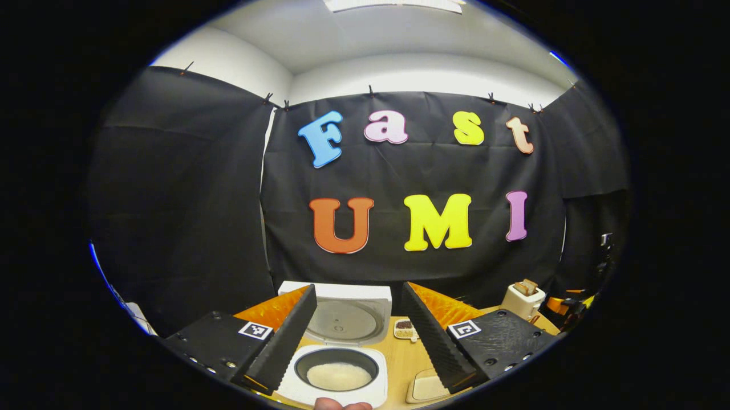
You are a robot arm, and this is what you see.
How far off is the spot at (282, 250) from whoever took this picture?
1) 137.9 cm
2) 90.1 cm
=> 2)
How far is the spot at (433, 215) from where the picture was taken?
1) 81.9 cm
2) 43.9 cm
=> 1)
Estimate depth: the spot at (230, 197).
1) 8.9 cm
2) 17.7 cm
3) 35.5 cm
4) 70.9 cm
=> 4)
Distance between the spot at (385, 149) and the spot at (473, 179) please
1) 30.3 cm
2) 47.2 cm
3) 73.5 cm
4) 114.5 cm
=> 2)
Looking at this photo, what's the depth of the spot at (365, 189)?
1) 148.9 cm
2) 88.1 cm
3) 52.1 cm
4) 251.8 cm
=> 2)
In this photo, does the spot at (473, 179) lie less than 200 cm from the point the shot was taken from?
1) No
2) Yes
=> 2)
